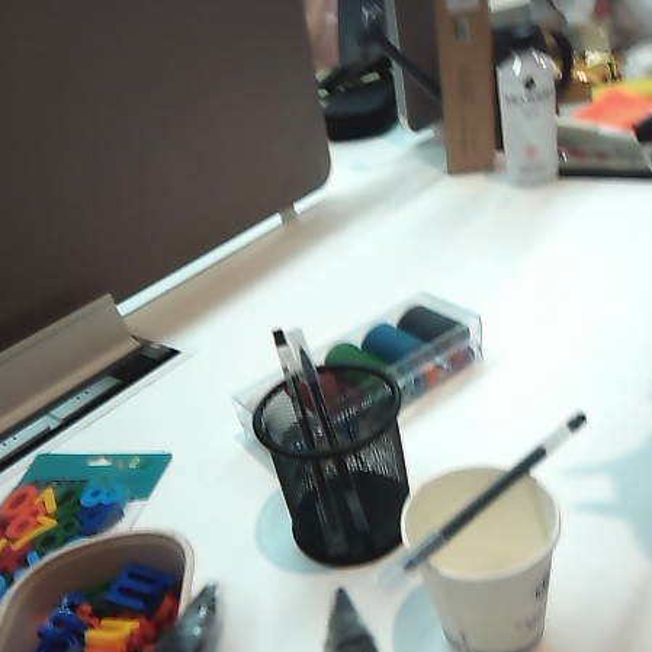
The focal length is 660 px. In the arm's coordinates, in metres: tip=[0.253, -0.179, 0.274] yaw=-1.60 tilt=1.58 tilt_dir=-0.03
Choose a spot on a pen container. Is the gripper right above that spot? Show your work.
Pen container: pixel (333, 504)
Going straight down, the gripper lands: below the image
Error right in the image ≈ -0.049 m
Error up in the image ≈ 0.236 m
Image right, in the arm's axes = (cos(yaw), sin(yaw)) = (cos(-1.60), sin(-1.60)) = (-0.029, -1.000)
Image up, in the arm's axes = (-sin(yaw), cos(yaw)) = (1.000, -0.029)
Move = error right · image right + error up · image up = -0.049 · (-0.029, -1.000) + 0.236 · (1.000, -0.029) = (0.237, 0.042) m
Target = tip + move = (0.253, -0.179) + (0.237, 0.042) = (0.490, -0.137) m
Distance to move = √(0.237² + 0.042²) = 0.241 m
Lined up (within 0.02 m)? 0.241 ≥ 0.02, so no
